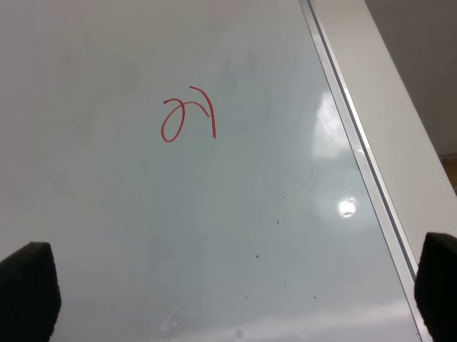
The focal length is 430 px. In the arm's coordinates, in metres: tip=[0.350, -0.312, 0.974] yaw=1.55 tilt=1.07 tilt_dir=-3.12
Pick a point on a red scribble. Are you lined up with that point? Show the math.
Red scribble: pixel (183, 115)
Where the gripper would land if lowered straight down: below the image
Error right in the image ≈ -0.064 m
Error up in the image ≈ 0.285 m
Image right, in the arm's axes = (cos(yaw), sin(yaw)) = (cos(1.55), sin(1.55)) = (0.021, 1.000)
Image up, in the arm's axes = (-sin(yaw), cos(yaw)) = (-1.000, 0.021)
Move = error right * image right + error up * image up = -0.064 * (0.021, 1.000) + 0.285 * (-1.000, 0.021) = (-0.286, -0.058) m
Target = tip + move = (0.350, -0.312) + (-0.286, -0.058) = (0.064, -0.370) m
Length of the move = sqrt((-0.286)^2 + (-0.058)^2) = 0.292 m
Lined up (within 0.02 m)? 0.292 >= 0.02, so no
